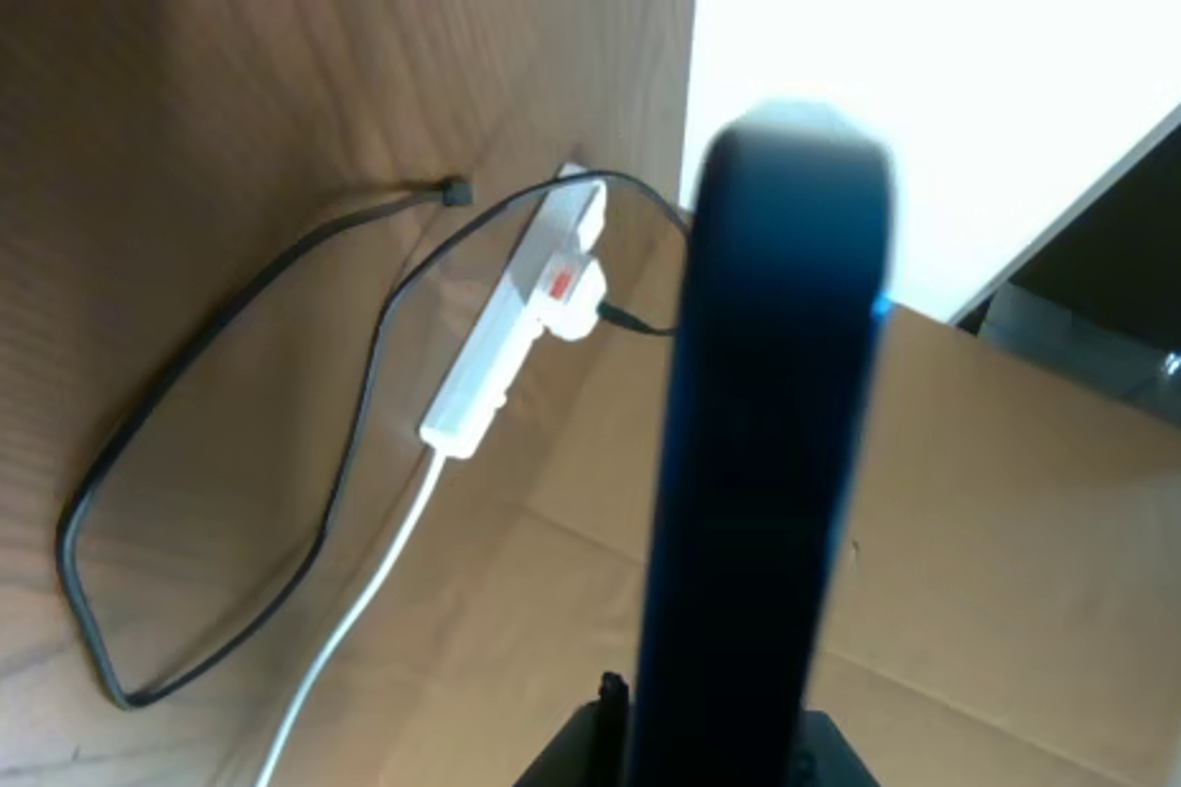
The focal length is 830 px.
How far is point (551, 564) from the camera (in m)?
0.929
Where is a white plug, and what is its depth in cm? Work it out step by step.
Position in the image: (548, 291)
Edge pixels: (462, 456), (606, 192)
Size in the image = sqrt((606 - 462)^2 + (456 - 192)^2) = 301 px
Actual size: about 20.0 cm
Depth = focal length * actual size / size in the image = 830 * 20.0 / 301 = 55.1 cm
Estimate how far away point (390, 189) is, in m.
0.353
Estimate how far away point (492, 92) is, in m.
0.399
